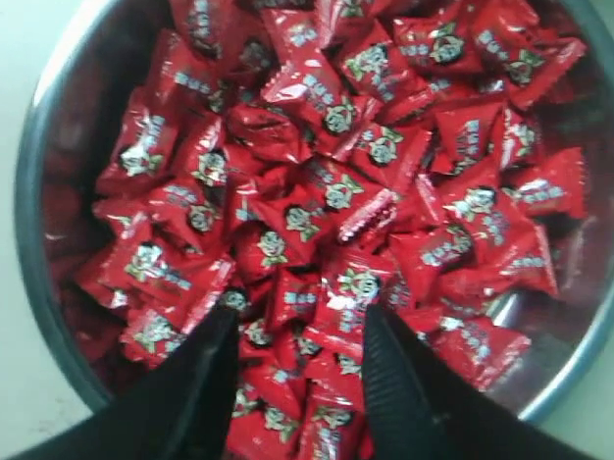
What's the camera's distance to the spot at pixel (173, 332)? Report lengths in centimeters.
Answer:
18.4 centimeters
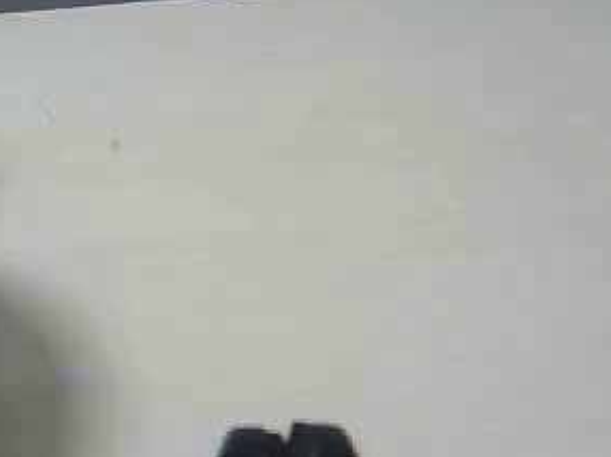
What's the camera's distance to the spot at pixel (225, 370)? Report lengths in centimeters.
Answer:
38.7 centimeters
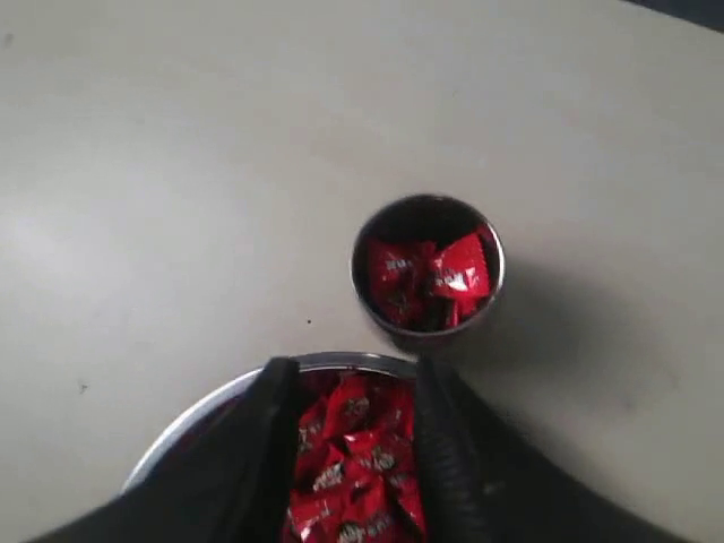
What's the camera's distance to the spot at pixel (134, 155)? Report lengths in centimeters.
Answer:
37.2 centimeters
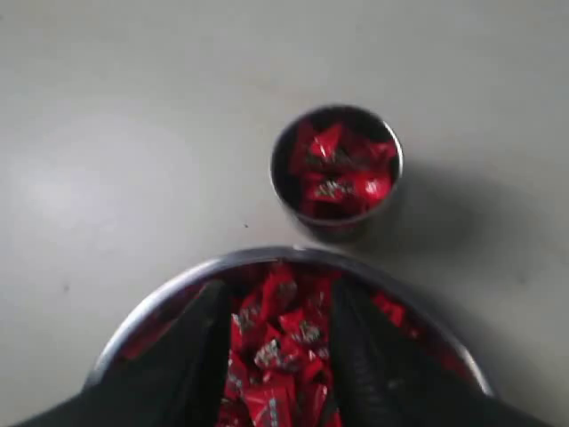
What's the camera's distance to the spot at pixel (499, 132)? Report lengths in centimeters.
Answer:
27.9 centimeters
